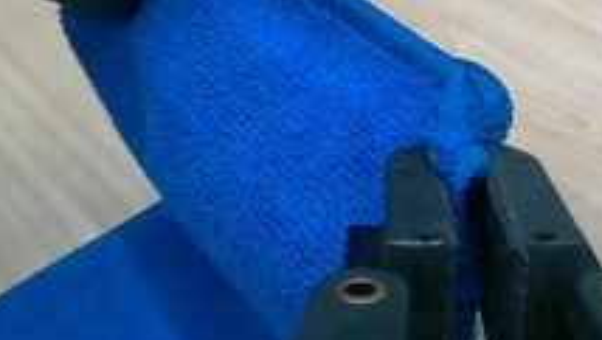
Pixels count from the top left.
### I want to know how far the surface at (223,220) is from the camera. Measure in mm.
128 millimetres

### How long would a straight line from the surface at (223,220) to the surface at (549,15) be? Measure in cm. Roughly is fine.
24 centimetres

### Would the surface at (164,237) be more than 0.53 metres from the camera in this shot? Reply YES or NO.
NO

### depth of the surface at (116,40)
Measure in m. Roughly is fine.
0.16 metres

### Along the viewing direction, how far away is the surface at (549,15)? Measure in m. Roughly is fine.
0.30 metres

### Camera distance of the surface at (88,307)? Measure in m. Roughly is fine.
0.22 metres

